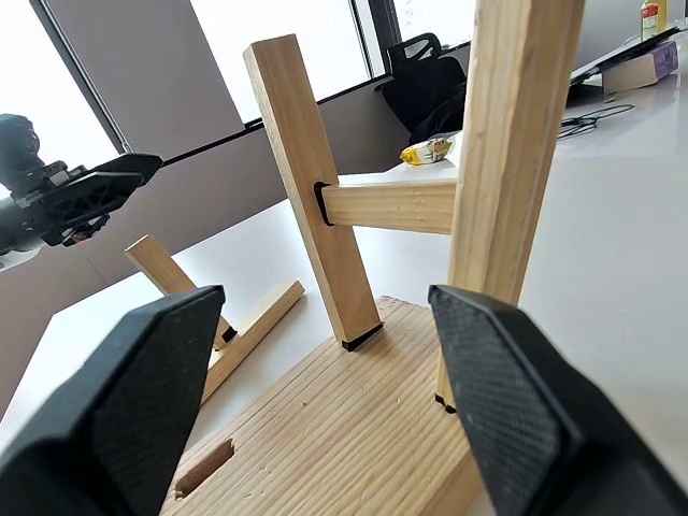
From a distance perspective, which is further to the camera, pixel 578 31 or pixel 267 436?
pixel 267 436

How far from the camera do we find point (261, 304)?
0.378 metres

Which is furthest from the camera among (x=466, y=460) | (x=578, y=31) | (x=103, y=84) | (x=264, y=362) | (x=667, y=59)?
(x=103, y=84)

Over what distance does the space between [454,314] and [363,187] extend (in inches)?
4.47

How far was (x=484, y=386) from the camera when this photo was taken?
0.073m

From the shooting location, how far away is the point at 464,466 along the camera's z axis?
0.511 ft

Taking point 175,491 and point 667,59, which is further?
point 667,59

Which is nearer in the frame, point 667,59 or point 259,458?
point 259,458

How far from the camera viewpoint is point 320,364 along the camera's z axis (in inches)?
9.57

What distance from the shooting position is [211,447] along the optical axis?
0.212 meters

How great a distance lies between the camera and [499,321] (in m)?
0.070

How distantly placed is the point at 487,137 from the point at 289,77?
0.145 metres

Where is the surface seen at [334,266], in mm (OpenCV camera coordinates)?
(1, -7, 229)

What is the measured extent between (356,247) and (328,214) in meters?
0.035

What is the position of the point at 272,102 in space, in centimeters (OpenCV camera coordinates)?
(-3.7, -10.6, 20.0)

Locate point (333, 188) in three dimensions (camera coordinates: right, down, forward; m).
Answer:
(0.000, -0.055, 0.204)

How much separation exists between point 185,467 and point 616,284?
1.080 feet

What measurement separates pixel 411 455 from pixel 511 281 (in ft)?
0.323

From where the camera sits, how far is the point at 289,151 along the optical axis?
0.679 feet

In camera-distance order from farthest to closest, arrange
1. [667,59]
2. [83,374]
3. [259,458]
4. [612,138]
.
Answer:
[667,59] → [612,138] → [259,458] → [83,374]

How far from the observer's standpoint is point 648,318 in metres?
0.212

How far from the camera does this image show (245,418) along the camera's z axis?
0.732ft

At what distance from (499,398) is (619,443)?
0.072 ft
